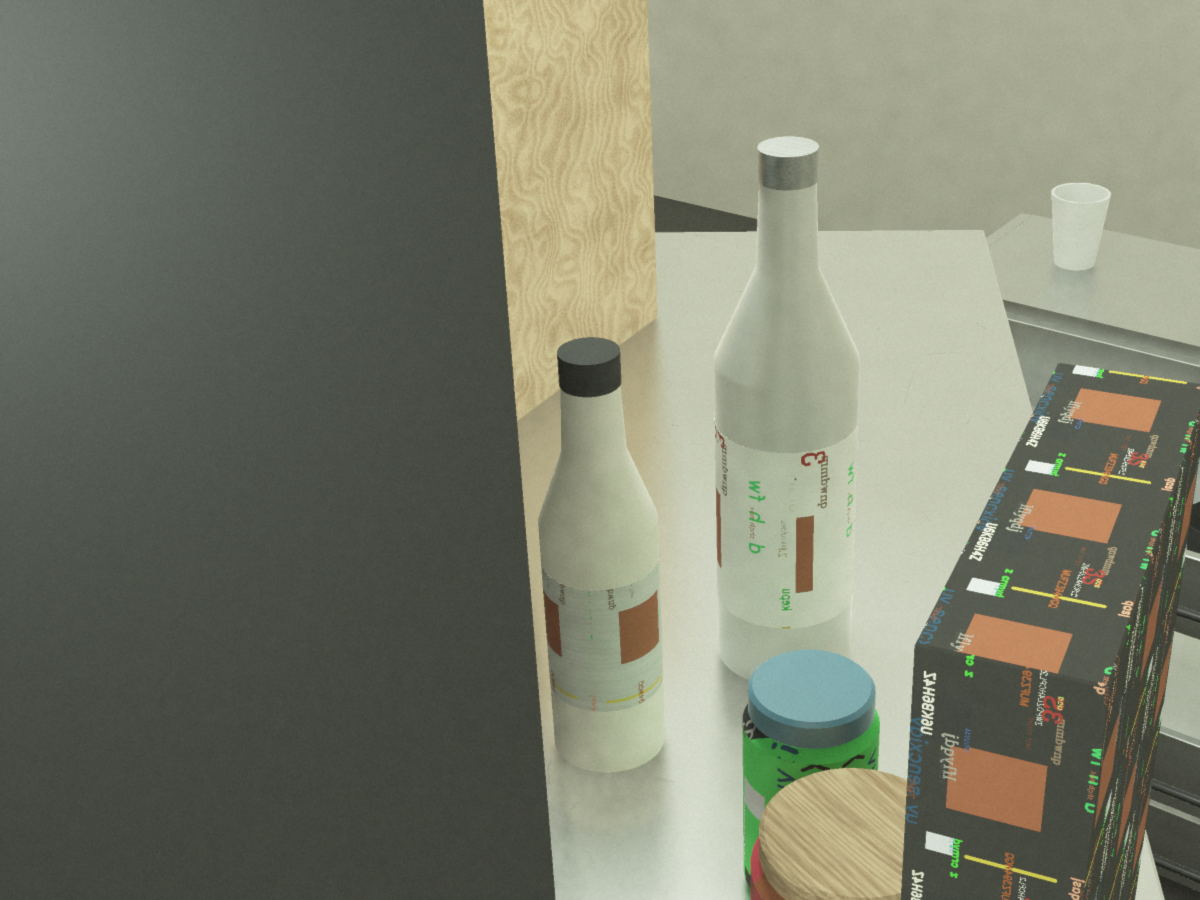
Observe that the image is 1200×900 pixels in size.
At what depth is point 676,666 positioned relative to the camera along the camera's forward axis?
96.3 centimetres

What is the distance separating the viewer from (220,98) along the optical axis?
0.415m

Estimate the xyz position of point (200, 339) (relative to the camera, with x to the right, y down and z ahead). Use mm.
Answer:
(-105, -29, 446)

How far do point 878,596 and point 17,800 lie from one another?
60.7 cm

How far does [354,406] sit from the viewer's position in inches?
18.07

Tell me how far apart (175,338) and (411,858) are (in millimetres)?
192

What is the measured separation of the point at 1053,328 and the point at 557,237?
0.903 m

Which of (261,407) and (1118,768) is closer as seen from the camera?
(261,407)

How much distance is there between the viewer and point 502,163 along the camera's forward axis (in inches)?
44.89

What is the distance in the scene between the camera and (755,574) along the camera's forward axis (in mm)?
910

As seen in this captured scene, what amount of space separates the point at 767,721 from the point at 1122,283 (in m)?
1.403

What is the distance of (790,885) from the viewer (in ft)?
2.202

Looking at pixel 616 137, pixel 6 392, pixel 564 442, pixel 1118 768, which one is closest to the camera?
pixel 6 392

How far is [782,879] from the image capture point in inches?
26.56

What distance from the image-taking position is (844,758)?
0.739 meters

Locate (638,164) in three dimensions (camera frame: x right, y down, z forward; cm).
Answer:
(3.0, -21.9, 129.4)

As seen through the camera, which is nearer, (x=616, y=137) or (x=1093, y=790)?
(x=1093, y=790)
